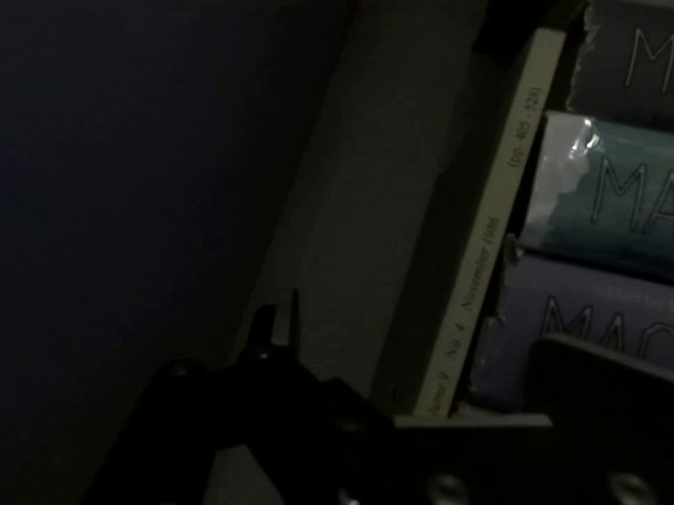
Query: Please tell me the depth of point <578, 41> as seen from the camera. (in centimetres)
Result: 14.6
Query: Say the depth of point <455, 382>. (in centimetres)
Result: 13.4
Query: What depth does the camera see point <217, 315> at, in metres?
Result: 0.245
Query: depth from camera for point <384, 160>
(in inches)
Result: 12.0
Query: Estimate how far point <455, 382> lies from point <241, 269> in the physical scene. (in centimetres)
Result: 15.5
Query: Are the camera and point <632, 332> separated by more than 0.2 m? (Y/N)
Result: N
